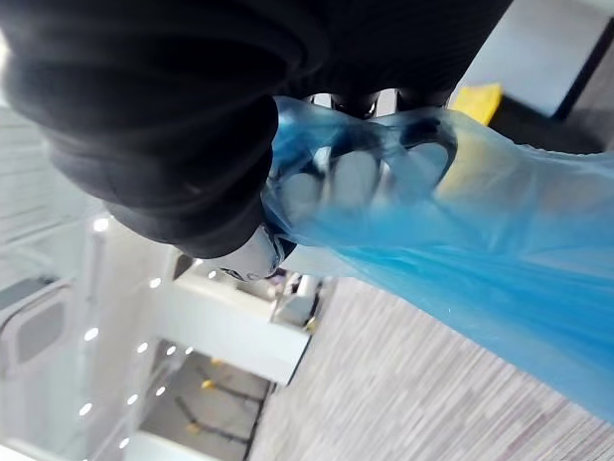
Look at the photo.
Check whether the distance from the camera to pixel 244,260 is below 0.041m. No.
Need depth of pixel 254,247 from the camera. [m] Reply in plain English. Measured from the camera, pixel 254,247 is 0.090m away.
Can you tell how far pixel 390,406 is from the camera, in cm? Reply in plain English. Measured from the camera, pixel 390,406 is 142.7cm away.
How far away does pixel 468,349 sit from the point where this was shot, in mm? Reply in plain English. Pixel 468,349 lies at roughly 1076mm from the camera.
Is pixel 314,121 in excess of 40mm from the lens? Yes.
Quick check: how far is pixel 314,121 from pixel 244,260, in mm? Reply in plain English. Taking depth into account, pixel 314,121 and pixel 244,260 are 47mm apart.
